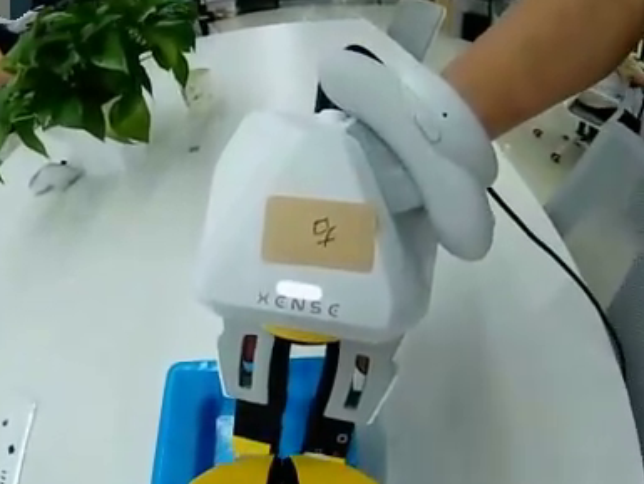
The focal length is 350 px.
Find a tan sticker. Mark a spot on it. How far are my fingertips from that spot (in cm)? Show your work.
Where the fingertips would meet: pixel (290, 461), depth: about 11.6 cm
Tan sticker: pixel (330, 235), depth: about 7.9 cm
Ahead = object depth - fingertip depth = 7.9 - 11.6 = -3.7 cm
Right of the fingertips: about 0.8 cm
Down from the fingertips: about -7.2 cm
Distance = sqrt(ahead^2 + right^2 + down^2) = sqrt((-3.7)^2 + 0.8^2 + (-7.2)^2) = 8.1 cm
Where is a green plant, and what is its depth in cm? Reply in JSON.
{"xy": [81, 77], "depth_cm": 34.0}
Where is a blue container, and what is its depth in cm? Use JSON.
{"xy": [196, 411], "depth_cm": 24.8}
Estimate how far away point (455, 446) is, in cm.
21.7
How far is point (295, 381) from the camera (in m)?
0.238
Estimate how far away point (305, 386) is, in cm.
24.1
